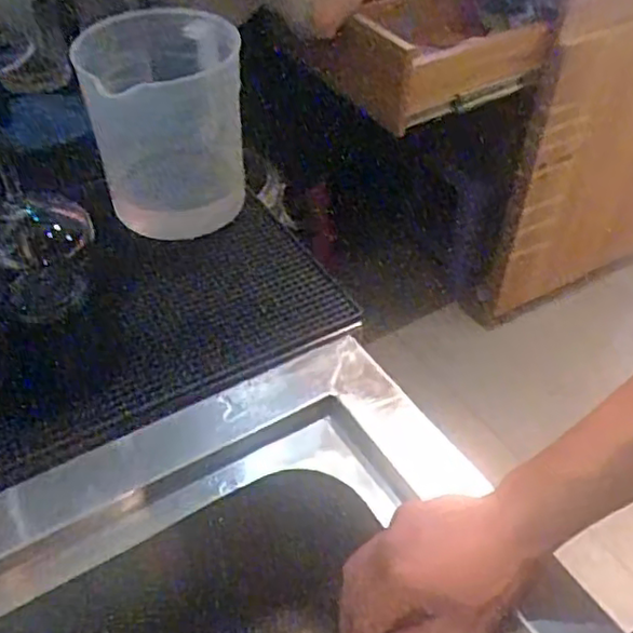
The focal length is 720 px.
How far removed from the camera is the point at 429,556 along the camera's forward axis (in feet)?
1.38

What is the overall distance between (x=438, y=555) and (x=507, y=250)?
1.32 metres

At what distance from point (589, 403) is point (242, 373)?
1754 millimetres

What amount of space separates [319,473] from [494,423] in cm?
164.9

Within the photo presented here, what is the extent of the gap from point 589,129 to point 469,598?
49.40 inches

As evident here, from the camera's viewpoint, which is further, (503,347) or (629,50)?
(503,347)

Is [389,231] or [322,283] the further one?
[389,231]

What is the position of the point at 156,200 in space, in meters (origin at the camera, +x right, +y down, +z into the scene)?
(-0.153, -0.111, 0.684)

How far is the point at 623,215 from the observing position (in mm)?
1753

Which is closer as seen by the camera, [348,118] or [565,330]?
[348,118]

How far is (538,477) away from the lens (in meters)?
0.42

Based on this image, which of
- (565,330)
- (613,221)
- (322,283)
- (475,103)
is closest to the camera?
(322,283)

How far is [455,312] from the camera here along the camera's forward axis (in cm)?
183.1

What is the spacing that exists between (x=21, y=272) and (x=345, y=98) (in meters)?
0.71

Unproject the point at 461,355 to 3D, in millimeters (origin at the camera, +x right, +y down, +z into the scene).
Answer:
(391, 106, 1929)

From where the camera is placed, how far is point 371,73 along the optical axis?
3.702ft

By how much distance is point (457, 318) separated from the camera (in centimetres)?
184.2

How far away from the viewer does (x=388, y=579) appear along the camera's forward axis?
1.389ft

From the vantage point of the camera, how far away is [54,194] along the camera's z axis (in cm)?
58.0

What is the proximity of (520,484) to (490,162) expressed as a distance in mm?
1121

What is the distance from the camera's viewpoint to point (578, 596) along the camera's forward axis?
44.2 cm

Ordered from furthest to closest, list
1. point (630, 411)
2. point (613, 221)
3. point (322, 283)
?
point (613, 221) > point (322, 283) > point (630, 411)

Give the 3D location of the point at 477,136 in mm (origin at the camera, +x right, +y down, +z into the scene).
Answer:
(310, -346, 1378)
